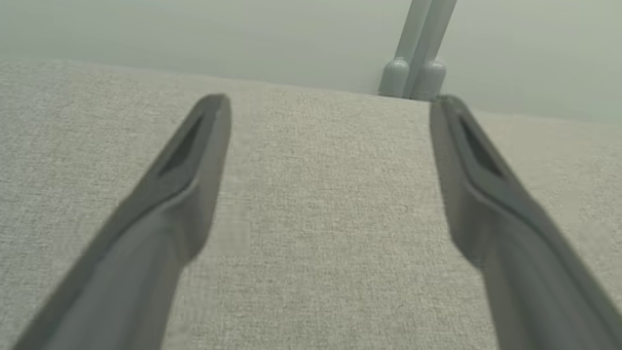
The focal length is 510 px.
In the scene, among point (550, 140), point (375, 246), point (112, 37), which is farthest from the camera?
point (112, 37)

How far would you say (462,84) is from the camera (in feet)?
2.455

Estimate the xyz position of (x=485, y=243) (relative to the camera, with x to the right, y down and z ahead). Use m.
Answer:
(0.029, 0.011, 0.086)

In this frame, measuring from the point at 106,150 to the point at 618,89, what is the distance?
800 millimetres

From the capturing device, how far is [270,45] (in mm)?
675

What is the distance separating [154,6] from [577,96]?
66.1 cm

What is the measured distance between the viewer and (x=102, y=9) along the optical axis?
2.001 feet

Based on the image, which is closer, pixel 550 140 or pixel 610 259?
pixel 610 259

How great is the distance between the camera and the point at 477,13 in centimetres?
67.2

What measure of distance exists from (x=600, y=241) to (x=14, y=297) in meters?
0.318

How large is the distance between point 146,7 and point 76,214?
440 millimetres

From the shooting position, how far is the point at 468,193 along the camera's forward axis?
0.089 metres

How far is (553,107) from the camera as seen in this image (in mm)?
795

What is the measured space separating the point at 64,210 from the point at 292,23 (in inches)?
18.43

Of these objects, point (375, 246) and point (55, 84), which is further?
point (55, 84)

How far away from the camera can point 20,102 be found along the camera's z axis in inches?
12.28

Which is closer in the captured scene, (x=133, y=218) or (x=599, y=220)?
(x=133, y=218)

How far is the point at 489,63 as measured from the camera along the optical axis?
728 mm

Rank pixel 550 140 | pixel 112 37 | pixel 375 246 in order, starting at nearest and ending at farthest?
pixel 375 246 → pixel 550 140 → pixel 112 37

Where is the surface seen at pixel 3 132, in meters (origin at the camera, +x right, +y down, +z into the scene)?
(-0.179, -0.024, 0.289)

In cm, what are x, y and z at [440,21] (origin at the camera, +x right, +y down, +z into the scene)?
(18.3, -21.6, 67.2)

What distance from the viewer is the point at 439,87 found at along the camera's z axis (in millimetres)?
743

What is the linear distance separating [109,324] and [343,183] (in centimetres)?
24.7
